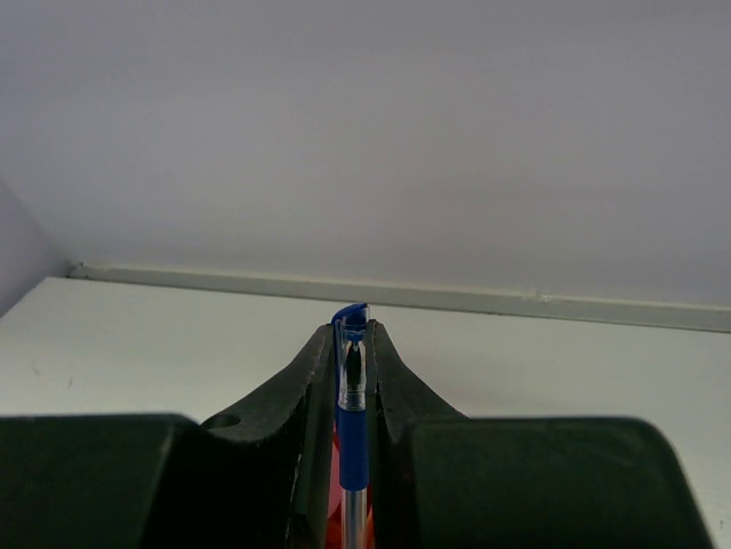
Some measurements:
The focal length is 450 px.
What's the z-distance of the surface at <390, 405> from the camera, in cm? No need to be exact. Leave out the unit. 8
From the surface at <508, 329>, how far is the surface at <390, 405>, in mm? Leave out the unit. 331
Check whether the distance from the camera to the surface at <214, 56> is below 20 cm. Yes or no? no
